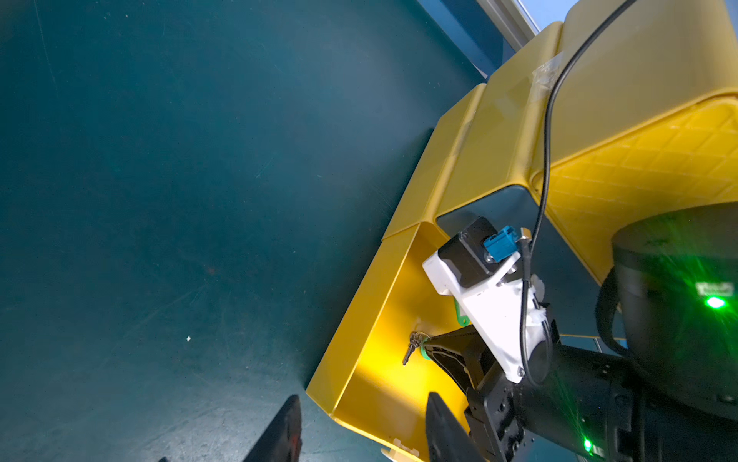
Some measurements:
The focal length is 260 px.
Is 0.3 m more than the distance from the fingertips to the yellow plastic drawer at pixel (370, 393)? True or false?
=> True
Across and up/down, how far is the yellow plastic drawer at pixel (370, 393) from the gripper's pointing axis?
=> Right 0.005 m, down 0.128 m
